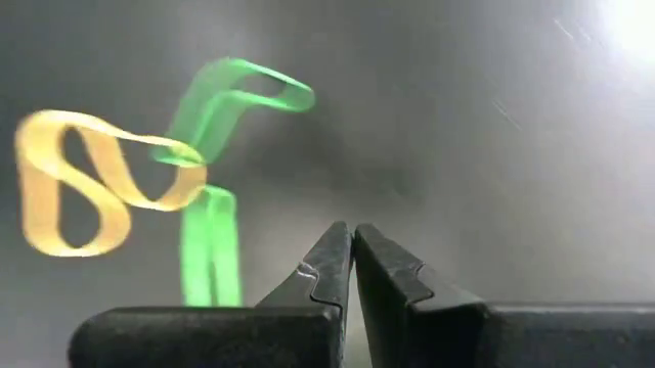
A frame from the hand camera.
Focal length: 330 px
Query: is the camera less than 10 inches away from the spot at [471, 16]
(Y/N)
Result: Y.
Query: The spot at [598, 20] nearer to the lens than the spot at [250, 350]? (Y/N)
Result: N.
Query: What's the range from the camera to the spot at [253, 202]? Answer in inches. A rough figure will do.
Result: 7 inches.
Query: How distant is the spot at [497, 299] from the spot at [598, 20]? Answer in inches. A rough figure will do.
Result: 6 inches.
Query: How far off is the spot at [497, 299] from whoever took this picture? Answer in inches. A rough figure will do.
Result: 7 inches.
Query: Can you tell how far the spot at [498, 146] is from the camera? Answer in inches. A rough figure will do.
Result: 7 inches.
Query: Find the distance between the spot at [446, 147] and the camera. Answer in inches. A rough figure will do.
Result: 7 inches.
